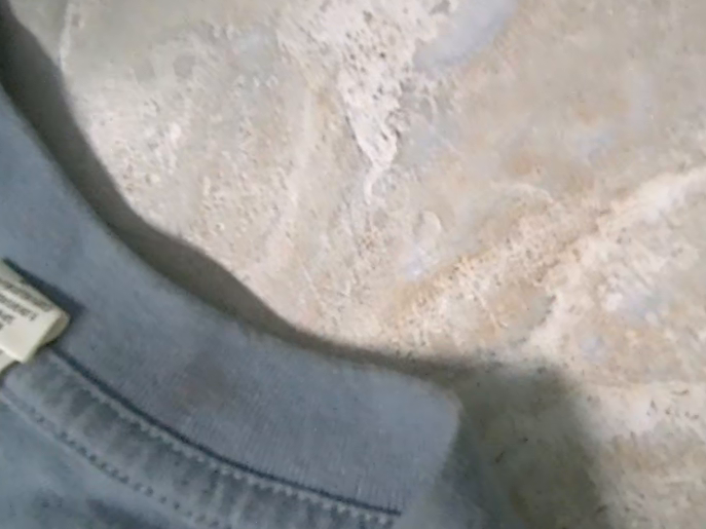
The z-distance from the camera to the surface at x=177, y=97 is 13.6 cm.
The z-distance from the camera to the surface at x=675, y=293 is 9.5 cm.
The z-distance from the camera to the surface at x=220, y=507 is 10.3 cm.
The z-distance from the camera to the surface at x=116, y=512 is 11.1 cm.
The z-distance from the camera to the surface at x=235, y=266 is 12.7 cm.
